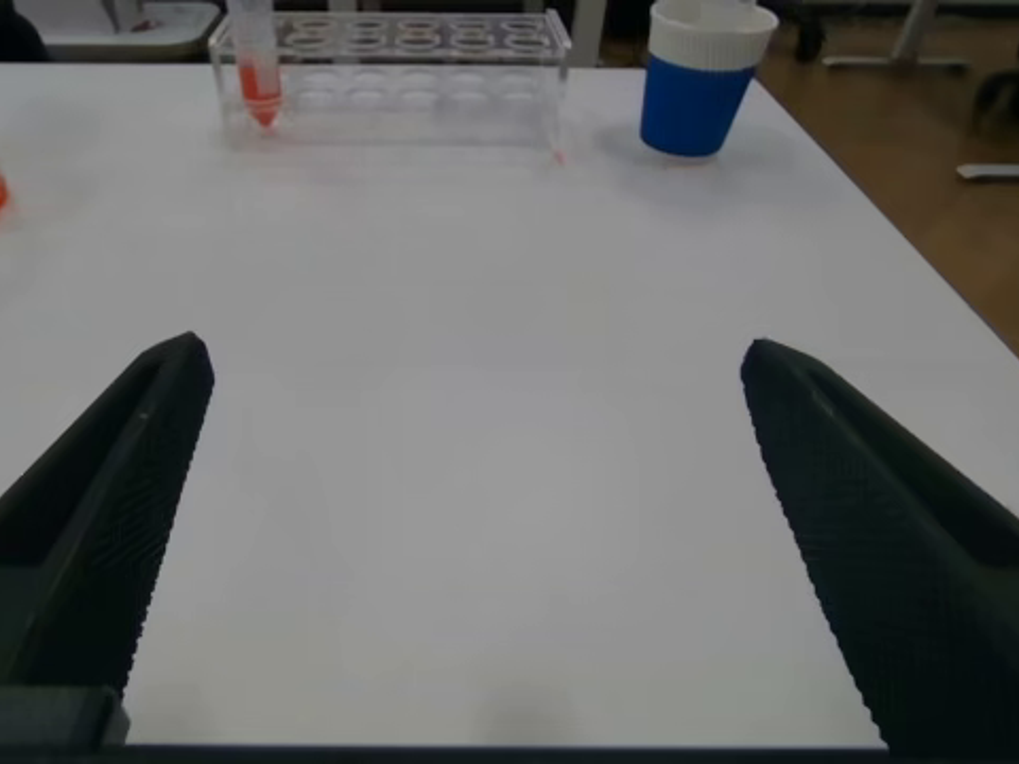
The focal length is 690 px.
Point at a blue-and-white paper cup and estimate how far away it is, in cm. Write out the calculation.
Position in the image: (712, 32)
Edges: (648, 72), (747, 82)
Apparent size = sqrt((747 - 648)^2 + (82 - 72)^2) = 100 px
Actual size ≈ 6.2 cm
Distance from the camera = focal length * actual size / apparent size = 690 * 6.2 / 100 = 42.8 cm
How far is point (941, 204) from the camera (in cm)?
190.3
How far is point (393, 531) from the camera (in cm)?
26.7
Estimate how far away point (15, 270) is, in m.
0.39
